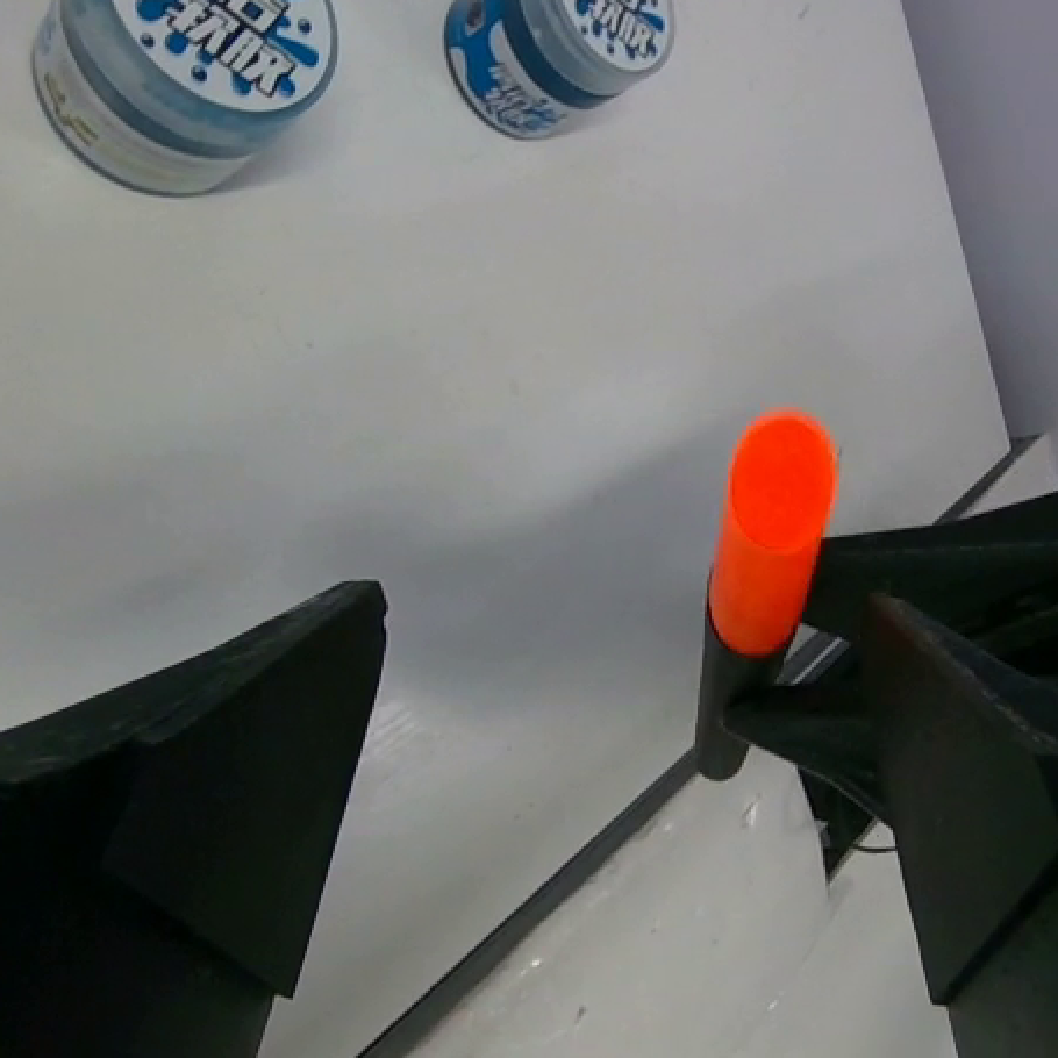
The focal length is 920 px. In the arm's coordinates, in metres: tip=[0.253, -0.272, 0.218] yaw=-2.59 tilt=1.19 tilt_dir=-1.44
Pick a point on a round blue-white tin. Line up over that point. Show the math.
Round blue-white tin: pixel (180, 52)
Where the gripper would land: (616, 610)
Gap right in the picture ≈ -0.038 m
Gap up in the picture ≈ 0.142 m
Picture right, in the arm's axes = (cos(yaw), sin(yaw)) = (cos(-2.59), sin(-2.59)) = (-0.852, -0.524)
Picture up, in the arm's axes = (-sin(yaw), cos(yaw)) = (0.524, -0.852)
Move = gap right × picture right + gap up × picture up = -0.038 × (-0.852, -0.524) + 0.142 × (0.524, -0.852) = (0.107, -0.101) m
New position = tip + move = (0.253, -0.272) + (0.107, -0.101) = (0.360, -0.373) m
Distance to move = √(0.107² + (-0.101)²) = 0.147 m
Lined up to begin with (within 0.02 m)? 0.147 ≥ 0.02, so no
